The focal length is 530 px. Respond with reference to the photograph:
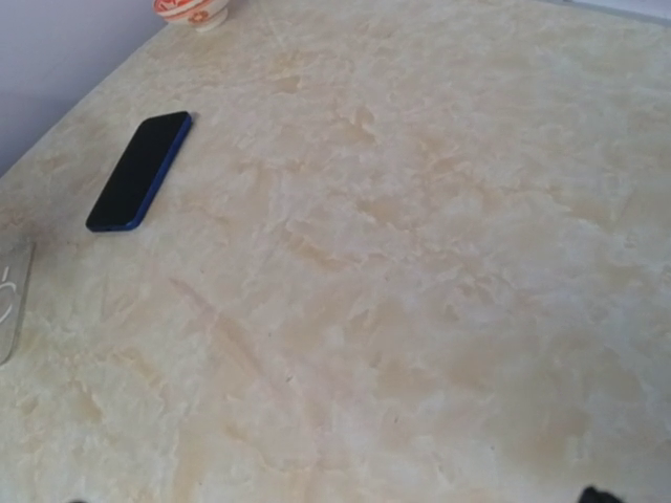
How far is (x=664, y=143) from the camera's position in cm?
32.1

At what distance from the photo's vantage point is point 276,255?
386 millimetres

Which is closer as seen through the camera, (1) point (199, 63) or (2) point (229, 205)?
(2) point (229, 205)

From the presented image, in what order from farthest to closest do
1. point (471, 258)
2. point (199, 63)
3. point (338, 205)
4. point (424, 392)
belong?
point (199, 63) > point (338, 205) > point (471, 258) > point (424, 392)

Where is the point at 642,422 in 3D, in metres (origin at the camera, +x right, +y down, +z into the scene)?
(0.154, 0.085, 0.236)

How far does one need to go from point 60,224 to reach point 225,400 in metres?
0.312

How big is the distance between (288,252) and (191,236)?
9.8 centimetres

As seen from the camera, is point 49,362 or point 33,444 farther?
point 49,362

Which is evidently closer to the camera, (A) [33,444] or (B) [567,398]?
(B) [567,398]

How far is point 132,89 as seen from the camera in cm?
63.9

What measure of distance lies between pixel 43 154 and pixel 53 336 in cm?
31.7

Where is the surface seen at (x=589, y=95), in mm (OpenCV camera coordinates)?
(194, -117, 367)

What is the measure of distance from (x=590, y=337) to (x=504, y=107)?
19.8 centimetres

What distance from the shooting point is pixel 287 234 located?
0.394m

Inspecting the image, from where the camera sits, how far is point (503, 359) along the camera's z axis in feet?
0.925

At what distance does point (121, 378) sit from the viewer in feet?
1.217

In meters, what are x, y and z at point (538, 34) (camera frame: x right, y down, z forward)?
(0.181, -0.189, 0.428)

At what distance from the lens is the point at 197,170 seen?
0.482 metres

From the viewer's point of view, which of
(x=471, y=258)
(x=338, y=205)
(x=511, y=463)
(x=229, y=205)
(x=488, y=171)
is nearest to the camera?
(x=511, y=463)

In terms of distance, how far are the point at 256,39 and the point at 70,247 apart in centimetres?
31.2

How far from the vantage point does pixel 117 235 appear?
0.470 m

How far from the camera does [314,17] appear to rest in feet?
1.891

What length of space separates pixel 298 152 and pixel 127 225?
167 mm
